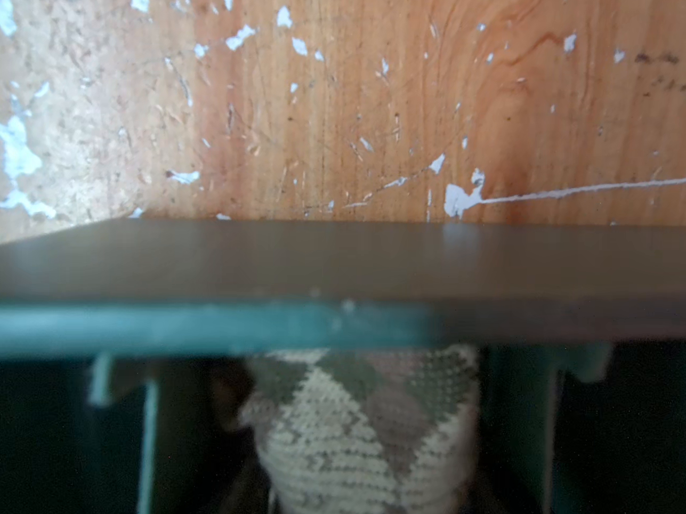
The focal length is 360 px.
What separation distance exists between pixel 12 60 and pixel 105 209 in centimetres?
4.3

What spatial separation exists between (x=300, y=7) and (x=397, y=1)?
2.9cm

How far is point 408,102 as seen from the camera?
0.11 meters

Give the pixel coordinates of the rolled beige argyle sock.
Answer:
(360, 440)

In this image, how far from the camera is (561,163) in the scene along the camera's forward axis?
0.12 metres

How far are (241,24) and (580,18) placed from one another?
10.6 centimetres

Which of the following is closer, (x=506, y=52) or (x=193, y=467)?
(x=193, y=467)

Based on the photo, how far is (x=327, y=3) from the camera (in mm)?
102

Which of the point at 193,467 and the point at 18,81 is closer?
the point at 193,467

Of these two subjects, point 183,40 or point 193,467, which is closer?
point 193,467

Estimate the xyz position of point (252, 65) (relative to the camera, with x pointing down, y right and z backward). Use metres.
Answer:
(-0.053, -0.026, -0.105)

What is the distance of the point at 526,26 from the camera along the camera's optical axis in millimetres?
107

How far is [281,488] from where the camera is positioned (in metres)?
0.07

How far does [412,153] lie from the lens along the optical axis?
0.12 m

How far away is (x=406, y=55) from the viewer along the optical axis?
107 millimetres

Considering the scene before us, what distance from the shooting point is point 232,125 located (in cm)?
10.9

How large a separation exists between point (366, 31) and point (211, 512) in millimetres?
117

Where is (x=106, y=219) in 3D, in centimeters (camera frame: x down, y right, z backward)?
(-1.1, -7.2, -11.3)
